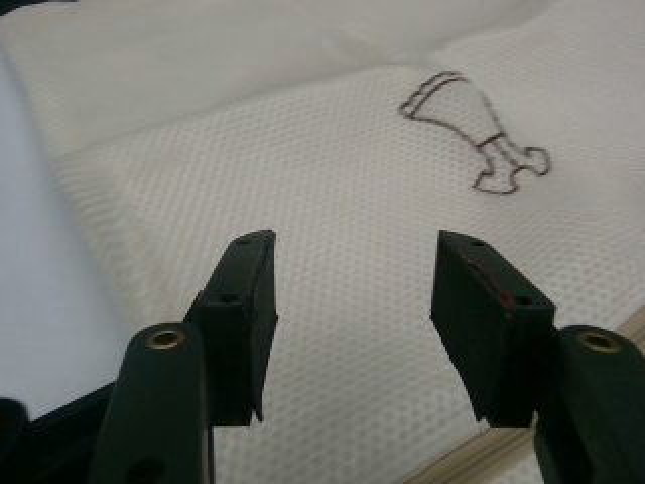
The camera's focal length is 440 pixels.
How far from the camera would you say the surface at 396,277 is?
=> 17.9 centimeters
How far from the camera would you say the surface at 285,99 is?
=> 22.8 centimeters
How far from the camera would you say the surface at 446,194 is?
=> 20.3 centimeters
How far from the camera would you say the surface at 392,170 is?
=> 21.0 centimeters
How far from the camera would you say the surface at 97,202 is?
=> 19.6 centimeters
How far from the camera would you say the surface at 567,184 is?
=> 20.3 centimeters
